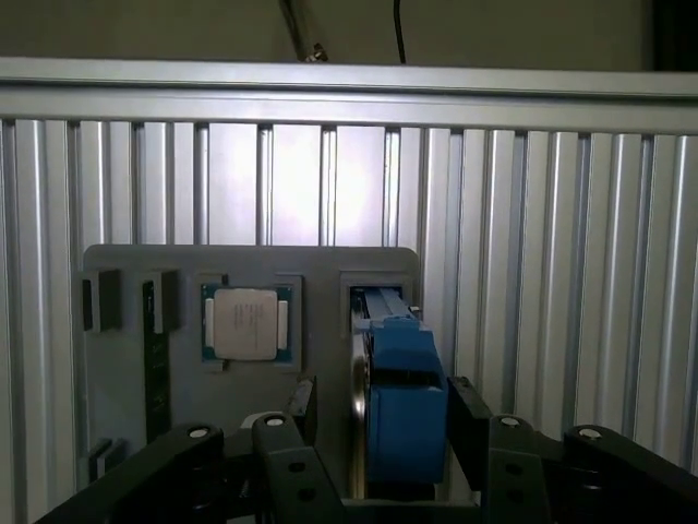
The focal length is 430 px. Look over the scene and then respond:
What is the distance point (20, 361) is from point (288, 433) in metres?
0.271

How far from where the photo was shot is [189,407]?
0.270 metres

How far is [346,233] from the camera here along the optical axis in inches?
10.60

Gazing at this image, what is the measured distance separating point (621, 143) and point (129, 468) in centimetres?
30.4

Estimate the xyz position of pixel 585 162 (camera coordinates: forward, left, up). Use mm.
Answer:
(268, -147, 66)

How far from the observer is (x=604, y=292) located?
27.4 cm

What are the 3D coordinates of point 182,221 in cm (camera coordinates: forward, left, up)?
(26.8, 10.4, 2.9)

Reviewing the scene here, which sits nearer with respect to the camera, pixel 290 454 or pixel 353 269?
pixel 290 454

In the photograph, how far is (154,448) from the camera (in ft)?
0.304

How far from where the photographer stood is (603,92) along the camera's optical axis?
0.263 m

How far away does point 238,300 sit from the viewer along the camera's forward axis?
25.1 centimetres

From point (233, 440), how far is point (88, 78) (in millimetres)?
258

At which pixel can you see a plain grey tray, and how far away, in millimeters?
(327,272), 263 millimeters

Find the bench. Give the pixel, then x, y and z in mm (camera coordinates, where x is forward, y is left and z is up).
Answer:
(545, 272), at (273, -125, -3)

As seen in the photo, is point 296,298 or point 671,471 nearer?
point 671,471

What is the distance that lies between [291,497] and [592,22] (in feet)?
3.955

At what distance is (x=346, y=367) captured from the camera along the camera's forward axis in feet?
0.876

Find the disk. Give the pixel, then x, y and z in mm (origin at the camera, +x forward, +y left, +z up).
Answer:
(405,382), at (118, -15, -32)

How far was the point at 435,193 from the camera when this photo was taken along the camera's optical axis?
268mm
